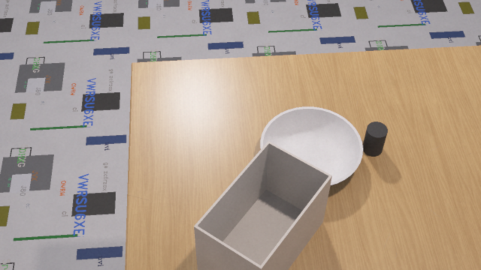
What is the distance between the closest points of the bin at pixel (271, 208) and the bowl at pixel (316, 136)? ~0.7 cm.
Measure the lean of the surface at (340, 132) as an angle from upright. ~46 degrees.
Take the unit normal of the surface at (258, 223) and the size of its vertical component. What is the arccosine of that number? ~0 degrees.
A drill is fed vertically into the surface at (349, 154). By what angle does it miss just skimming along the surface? ~47 degrees.
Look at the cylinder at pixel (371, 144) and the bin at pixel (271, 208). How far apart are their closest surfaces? ~10.7 cm.
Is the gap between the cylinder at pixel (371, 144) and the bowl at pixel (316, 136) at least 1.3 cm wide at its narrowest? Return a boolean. False
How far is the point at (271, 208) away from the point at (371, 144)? ~13.7 cm.
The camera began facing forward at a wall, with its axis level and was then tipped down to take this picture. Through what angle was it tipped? ~51 degrees.
